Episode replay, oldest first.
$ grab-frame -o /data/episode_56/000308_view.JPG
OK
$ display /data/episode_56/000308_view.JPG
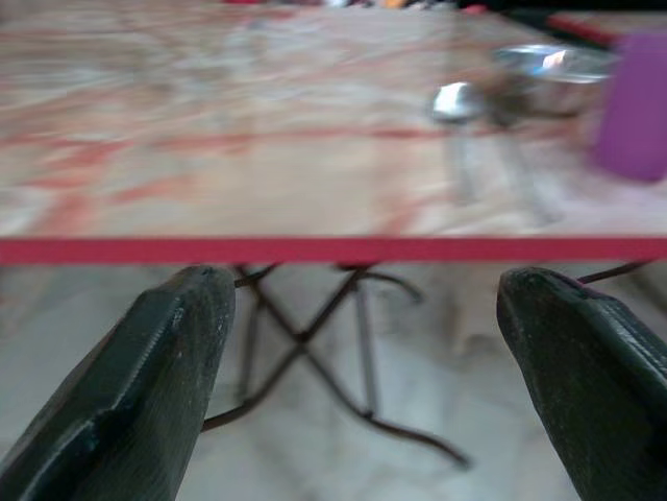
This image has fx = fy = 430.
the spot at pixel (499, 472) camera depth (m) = 0.85
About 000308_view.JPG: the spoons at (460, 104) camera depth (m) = 0.37
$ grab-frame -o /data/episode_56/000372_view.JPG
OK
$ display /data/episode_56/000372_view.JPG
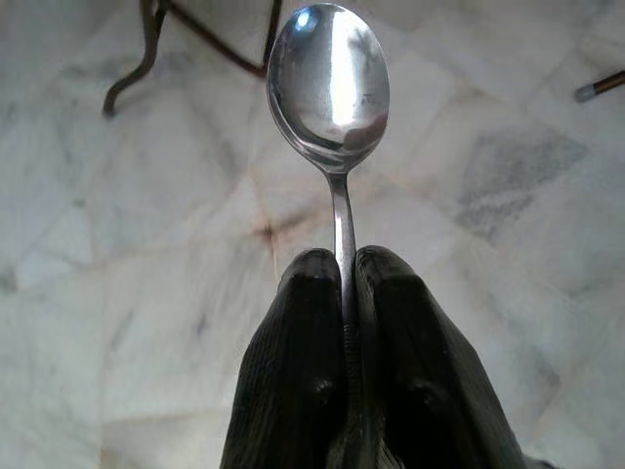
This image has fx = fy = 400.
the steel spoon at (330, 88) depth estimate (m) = 0.12
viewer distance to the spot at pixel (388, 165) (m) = 0.81
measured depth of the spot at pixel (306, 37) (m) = 0.12
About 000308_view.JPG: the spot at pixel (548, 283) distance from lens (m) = 0.08
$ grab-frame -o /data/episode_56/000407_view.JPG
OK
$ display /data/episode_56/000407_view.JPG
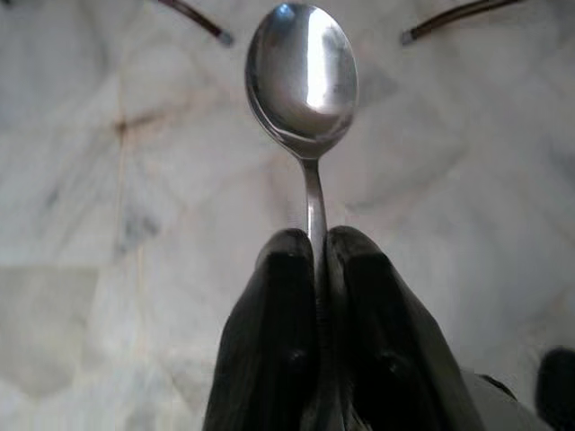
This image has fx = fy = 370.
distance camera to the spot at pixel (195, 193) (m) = 0.78
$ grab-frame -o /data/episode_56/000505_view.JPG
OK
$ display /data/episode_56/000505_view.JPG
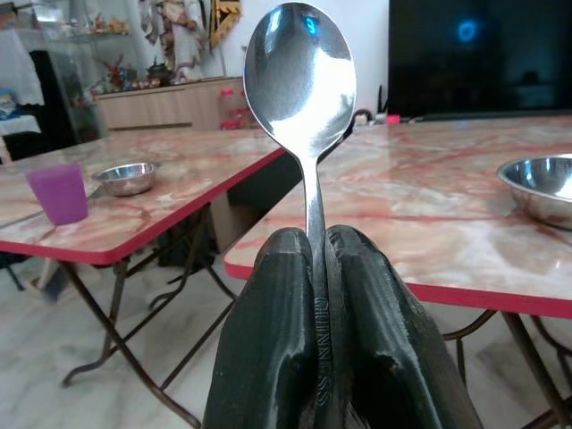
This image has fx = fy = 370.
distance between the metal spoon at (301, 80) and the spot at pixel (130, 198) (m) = 0.63
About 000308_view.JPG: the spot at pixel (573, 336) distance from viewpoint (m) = 0.07
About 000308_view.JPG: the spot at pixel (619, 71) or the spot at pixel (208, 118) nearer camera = spot at pixel (619, 71)
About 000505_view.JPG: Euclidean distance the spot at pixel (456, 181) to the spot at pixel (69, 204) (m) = 0.62
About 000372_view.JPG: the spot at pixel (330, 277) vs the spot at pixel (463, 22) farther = spot at pixel (463, 22)
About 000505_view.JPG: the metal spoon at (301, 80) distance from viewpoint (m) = 0.13
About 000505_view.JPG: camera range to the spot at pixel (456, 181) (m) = 0.54
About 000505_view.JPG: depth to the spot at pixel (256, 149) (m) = 0.95
